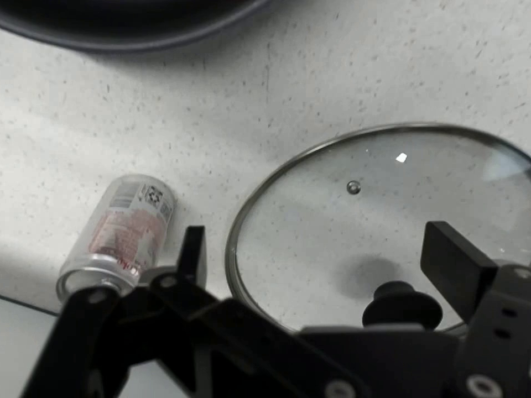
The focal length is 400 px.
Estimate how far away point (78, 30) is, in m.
0.207
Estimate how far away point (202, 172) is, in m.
0.318
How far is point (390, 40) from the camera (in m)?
0.253
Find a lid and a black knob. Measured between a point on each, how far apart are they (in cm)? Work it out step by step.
Lid: at (327, 232), depth: about 34.7 cm
Black knob: at (401, 305), depth: about 29.5 cm
Offset in the image plane: about 6.4 cm
Depth offset = 34.7 - 29.5 = 5.2 cm
Distance = sqrt(offset in the image plane^2 + depth offset^2) = sqrt(6.4^2 + 5.2^2) = 8.2 cm
